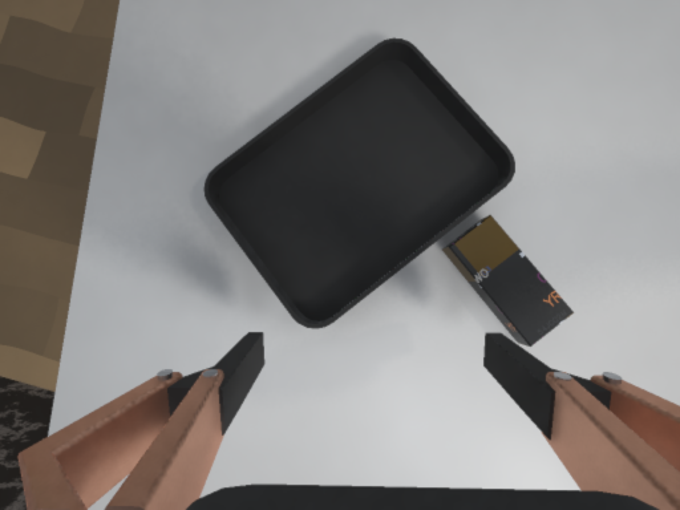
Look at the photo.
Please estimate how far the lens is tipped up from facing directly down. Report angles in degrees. 7 degrees
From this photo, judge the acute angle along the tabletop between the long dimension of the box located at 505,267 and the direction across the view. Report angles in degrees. 53 degrees
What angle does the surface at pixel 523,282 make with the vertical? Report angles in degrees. 90 degrees
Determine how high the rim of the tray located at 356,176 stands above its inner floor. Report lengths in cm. 1.4 cm
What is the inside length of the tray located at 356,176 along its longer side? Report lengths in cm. 14.6 cm
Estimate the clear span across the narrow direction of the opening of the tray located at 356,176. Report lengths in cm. 10.6 cm
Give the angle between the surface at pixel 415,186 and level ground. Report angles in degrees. 0 degrees
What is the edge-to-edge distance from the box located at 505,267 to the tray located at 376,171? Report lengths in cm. 0.6 cm
